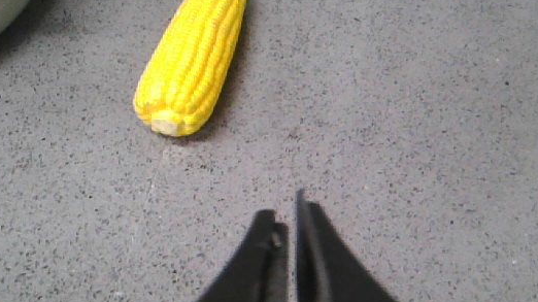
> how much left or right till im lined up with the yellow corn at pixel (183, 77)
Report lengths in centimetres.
left: 6.5
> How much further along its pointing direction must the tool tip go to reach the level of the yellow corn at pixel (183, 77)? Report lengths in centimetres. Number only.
20.7
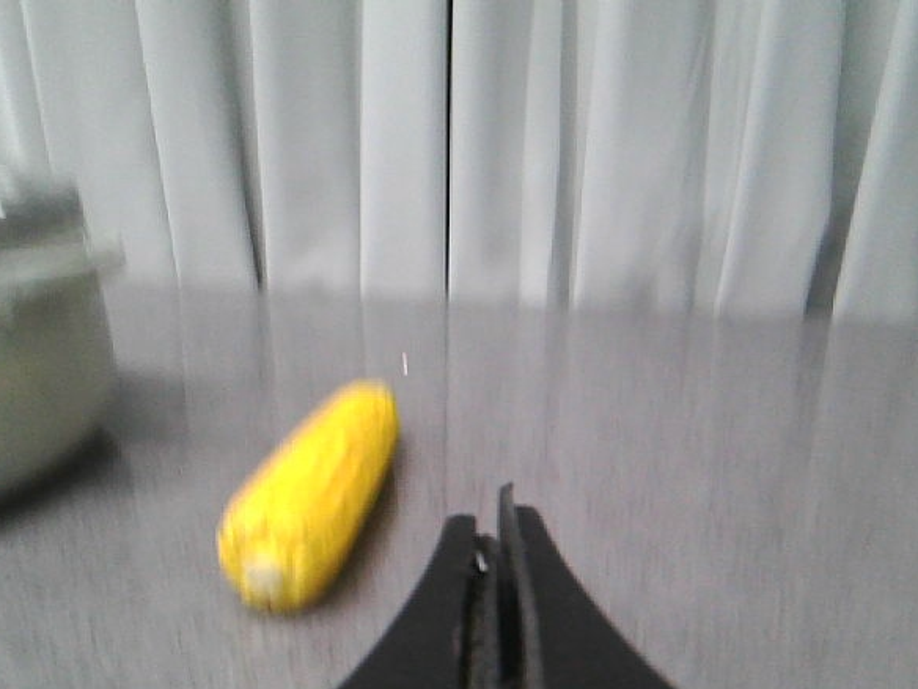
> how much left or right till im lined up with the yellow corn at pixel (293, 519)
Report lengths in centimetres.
left: 8.0
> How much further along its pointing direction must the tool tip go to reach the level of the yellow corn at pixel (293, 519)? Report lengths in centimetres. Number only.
17.6
